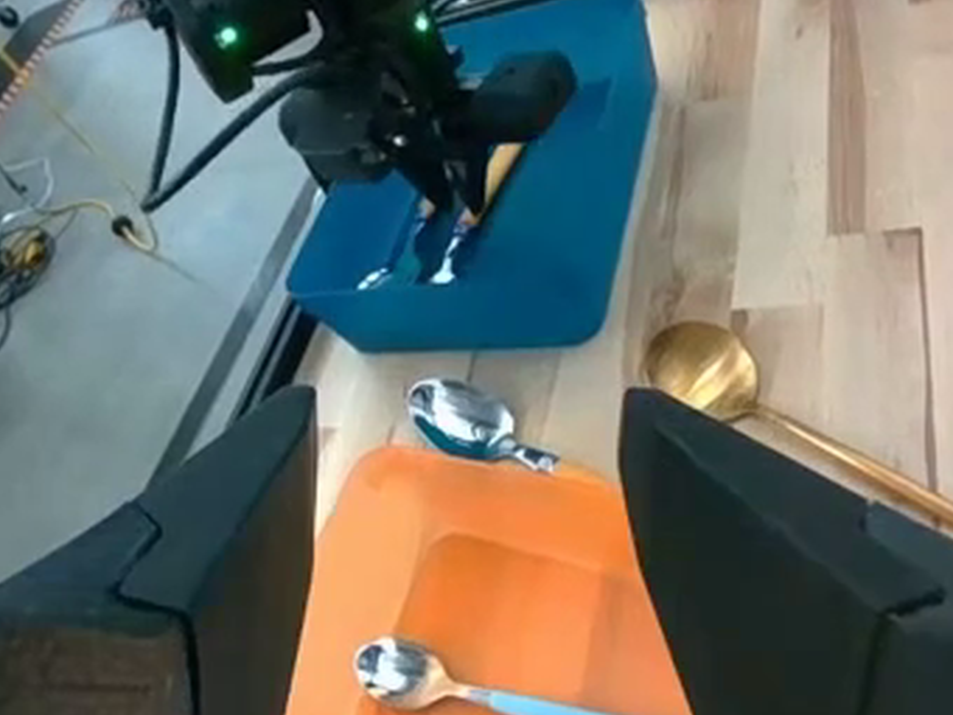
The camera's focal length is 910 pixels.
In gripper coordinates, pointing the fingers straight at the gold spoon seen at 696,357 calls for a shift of 13.3cm to the right and 13.1cm down.
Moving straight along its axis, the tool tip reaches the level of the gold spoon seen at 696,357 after 29.1cm.
